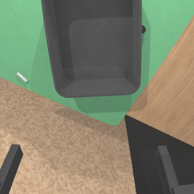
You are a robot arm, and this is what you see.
With respect to the gripper tips, the lateral displacement of the driver bit is 19.0 cm left.
